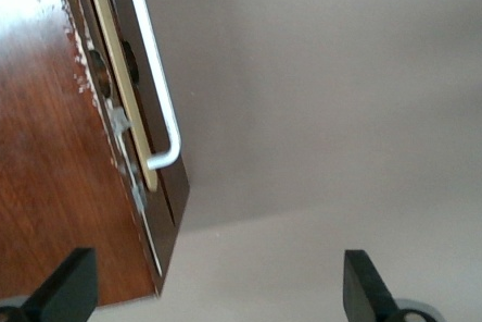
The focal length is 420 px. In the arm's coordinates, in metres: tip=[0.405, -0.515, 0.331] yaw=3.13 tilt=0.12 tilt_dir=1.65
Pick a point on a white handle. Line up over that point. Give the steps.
White handle: at (167, 158)
Going straight down, the gripper lands at: (234, 107)
Gap right in the image ≈ -0.053 m
Gap up in the image ≈ -0.012 m
Image right, in the arm's axes = (cos(yaw), sin(yaw)) = (cos(3.13), sin(3.13)) = (-1.000, 0.012)
Image up, in the arm's axes = (-sin(yaw), cos(yaw)) = (-0.012, -1.000)
Move = gap right * image right + gap up * image up = -0.053 * (-1.000, 0.012) + (-0.012) * (-0.012, -1.000) = (0.053, 0.011) m
Goal = tip + move = (0.405, -0.515) + (0.053, 0.011) = (0.458, -0.504) m
Length of the move = sqrt(0.053^2 + 0.011^2) = 0.054 m
Lined up before moving (within 0.02 m)? 0.054 >= 0.02, so no
